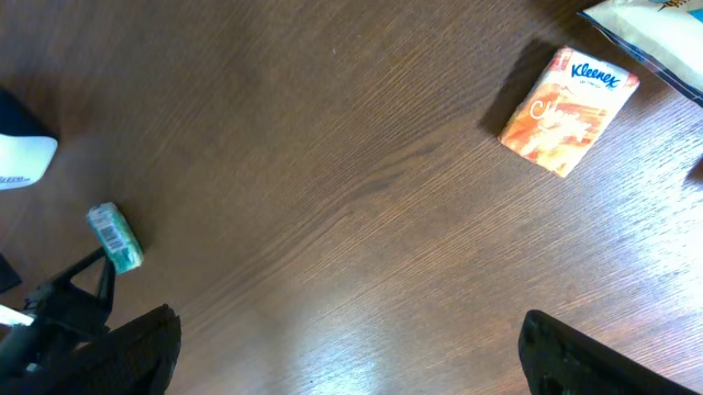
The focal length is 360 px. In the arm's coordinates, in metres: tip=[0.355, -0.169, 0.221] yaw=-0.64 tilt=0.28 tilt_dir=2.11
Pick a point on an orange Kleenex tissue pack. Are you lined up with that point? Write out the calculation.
Orange Kleenex tissue pack: pixel (584, 88)
Where the gripper would land: (419, 156)
Error right in the image ~ 0.106 m
Error up in the image ~ 0.058 m
Image right, in the arm's axes = (cos(yaw), sin(yaw)) = (cos(-0.64), sin(-0.64)) = (0.802, -0.597)
Image up, in the arm's axes = (-sin(yaw), cos(yaw)) = (0.597, 0.802)
Move = error right * image right + error up * image up = 0.106 * (0.802, -0.597) + 0.058 * (0.597, 0.802) = (0.120, -0.017) m
Goal = tip + move = (0.355, -0.169) + (0.120, -0.017) = (0.475, -0.186) m
Length of the move = sqrt(0.120**2 + (-0.017)**2) = 0.121 m
Lined up (within 0.02 m)? 0.121 >= 0.02, so no
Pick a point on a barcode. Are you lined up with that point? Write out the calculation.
Barcode: pixel (113, 241)
Where the gripper would land: (419, 156)
Error right in the image ~ -0.327 m
Error up in the image ~ -0.113 m
Image right, in the arm's axes = (cos(yaw), sin(yaw)) = (cos(-0.64), sin(-0.64)) = (0.802, -0.597)
Image up, in the arm's axes = (-sin(yaw), cos(yaw)) = (0.597, 0.802)
Move = error right * image right + error up * image up = -0.327 * (0.802, -0.597) + (-0.113) * (0.597, 0.802) = (-0.330, 0.105) m
Goal = tip + move = (0.355, -0.169) + (-0.330, 0.105) = (0.025, -0.064) m
Length of the move = sqrt((-0.330)**2 + 0.105**2) = 0.346 m
Lined up (within 0.02 m)? 0.346 >= 0.02, so no
